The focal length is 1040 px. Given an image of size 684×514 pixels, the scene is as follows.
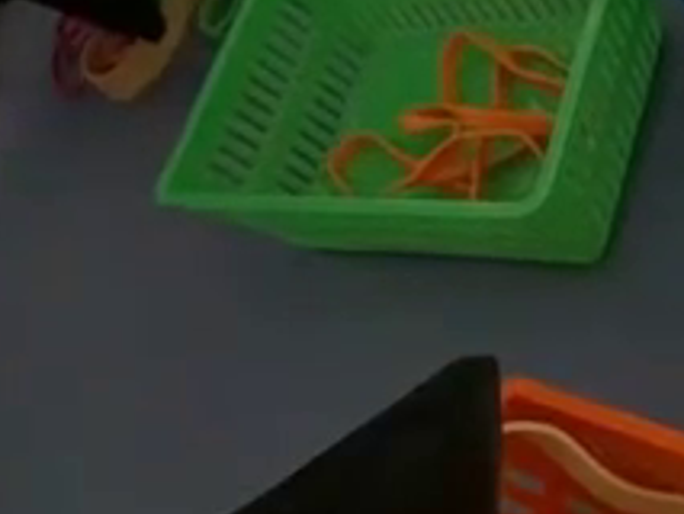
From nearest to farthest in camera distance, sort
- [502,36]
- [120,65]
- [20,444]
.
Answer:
1. [502,36]
2. [20,444]
3. [120,65]

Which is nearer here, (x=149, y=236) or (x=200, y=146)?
(x=200, y=146)

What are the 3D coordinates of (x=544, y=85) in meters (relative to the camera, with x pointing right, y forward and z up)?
(0.067, 0.341, 0.057)

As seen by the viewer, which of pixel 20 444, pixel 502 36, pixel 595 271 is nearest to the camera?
pixel 595 271

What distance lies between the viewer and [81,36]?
0.548 m

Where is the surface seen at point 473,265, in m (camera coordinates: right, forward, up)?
(0.043, 0.340, -0.003)

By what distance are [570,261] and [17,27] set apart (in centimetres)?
41.0

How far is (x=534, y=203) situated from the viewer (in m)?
0.262

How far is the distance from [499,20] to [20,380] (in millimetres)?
247

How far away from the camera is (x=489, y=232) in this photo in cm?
29.1

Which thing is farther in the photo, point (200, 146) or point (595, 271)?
point (200, 146)

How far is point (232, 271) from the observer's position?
415 mm

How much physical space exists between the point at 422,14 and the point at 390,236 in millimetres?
99

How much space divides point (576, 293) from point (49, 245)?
27.2 centimetres

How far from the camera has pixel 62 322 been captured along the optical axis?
0.468 m

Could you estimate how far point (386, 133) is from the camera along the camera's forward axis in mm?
385

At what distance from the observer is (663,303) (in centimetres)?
28.9

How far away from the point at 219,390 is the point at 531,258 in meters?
0.129

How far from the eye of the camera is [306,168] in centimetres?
39.2

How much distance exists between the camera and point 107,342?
0.443 metres

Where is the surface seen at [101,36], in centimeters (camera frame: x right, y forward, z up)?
(-10.9, 52.9, 10.4)

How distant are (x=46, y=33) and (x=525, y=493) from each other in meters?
0.437

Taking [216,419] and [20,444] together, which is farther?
[20,444]
